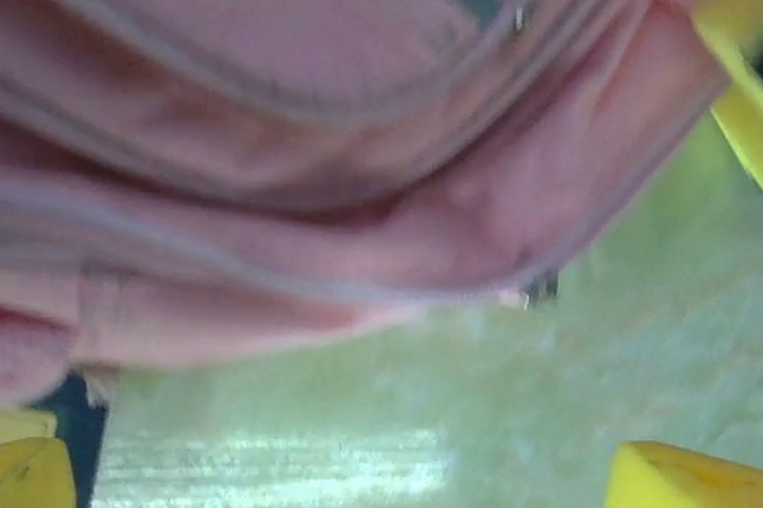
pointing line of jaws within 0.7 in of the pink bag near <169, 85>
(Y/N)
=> N
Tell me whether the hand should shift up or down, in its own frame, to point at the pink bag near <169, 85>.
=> up
